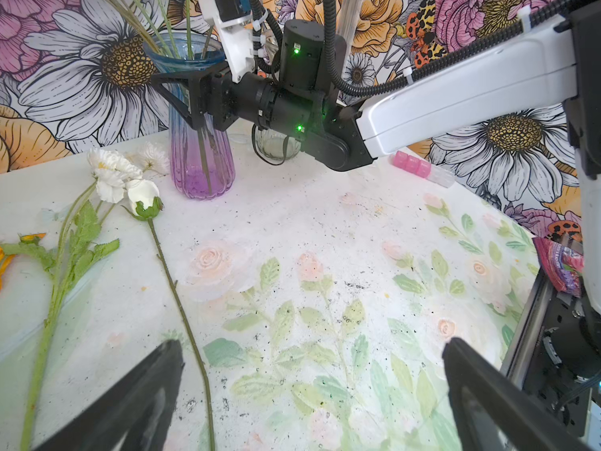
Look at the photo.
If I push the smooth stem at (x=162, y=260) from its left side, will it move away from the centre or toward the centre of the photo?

toward the centre

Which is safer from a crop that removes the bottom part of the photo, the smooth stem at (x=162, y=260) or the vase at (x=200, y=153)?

the vase

